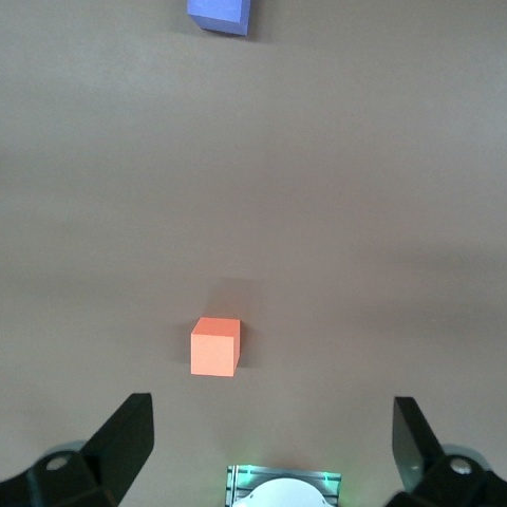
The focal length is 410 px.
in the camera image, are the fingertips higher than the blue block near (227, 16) No.
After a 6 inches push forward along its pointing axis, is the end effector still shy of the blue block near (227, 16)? Yes
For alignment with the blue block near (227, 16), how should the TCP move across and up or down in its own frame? The in-plane displacement from the gripper axis to the blue block near (227, 16) amounts to 0.071 meters to the left and 0.290 meters up.
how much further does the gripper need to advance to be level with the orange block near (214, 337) I'd say 0.391 meters.
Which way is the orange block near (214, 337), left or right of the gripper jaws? Should be left.
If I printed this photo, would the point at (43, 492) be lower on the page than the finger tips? Yes.
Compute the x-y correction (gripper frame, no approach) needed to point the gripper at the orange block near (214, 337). Shift 0.108 meters to the left and 0.099 meters down.
